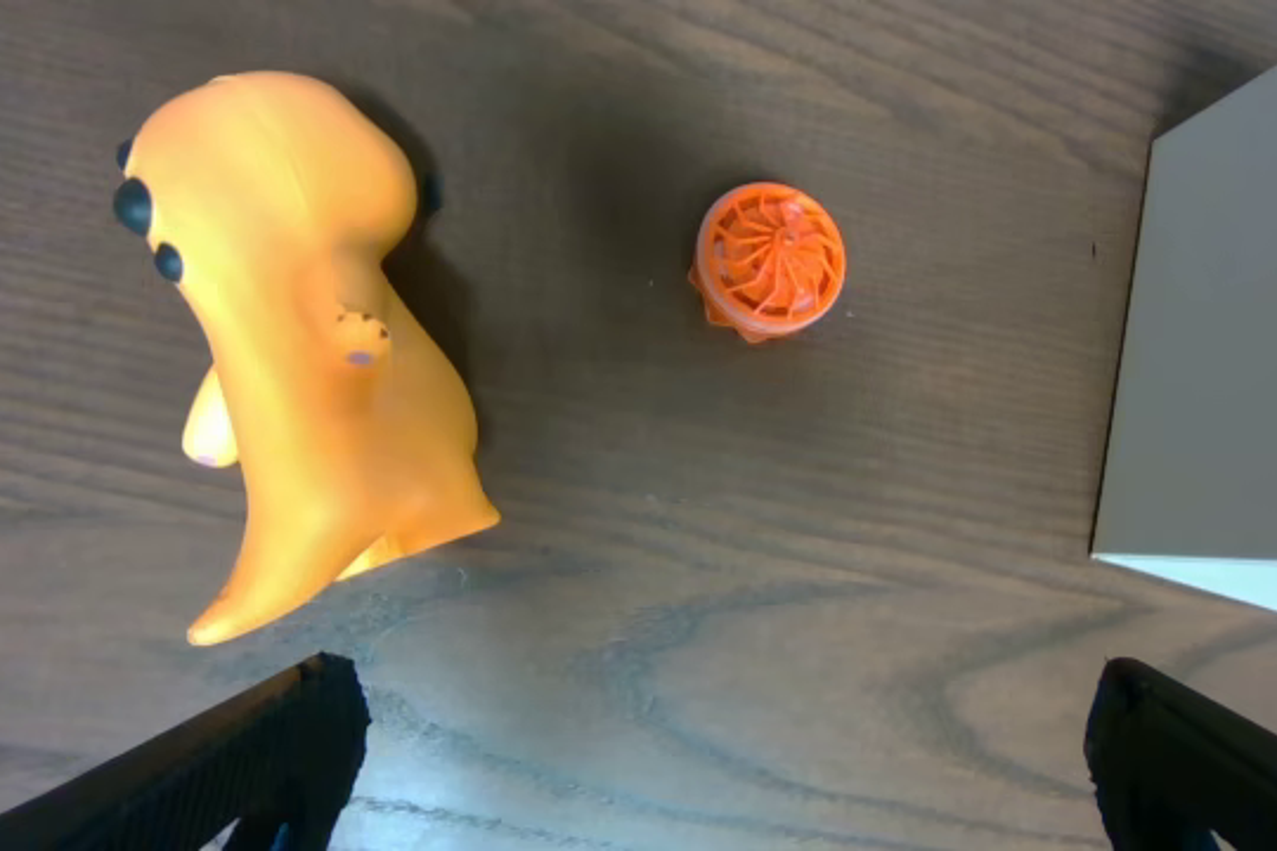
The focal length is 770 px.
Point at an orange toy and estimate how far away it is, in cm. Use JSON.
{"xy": [266, 197], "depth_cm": 18.8}
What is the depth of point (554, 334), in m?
0.261
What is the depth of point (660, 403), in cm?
26.6
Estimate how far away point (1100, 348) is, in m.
0.314
